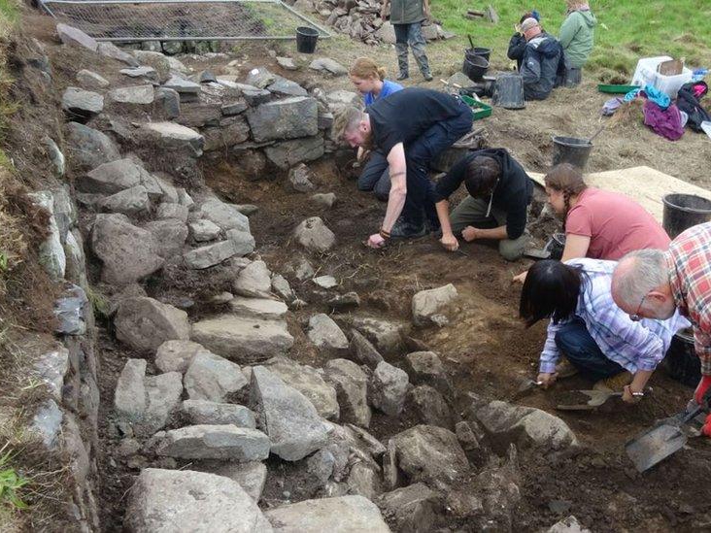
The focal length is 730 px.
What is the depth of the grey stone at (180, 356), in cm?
346.7
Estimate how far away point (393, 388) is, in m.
4.035
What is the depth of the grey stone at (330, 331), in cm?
450.0
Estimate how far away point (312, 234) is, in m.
6.004
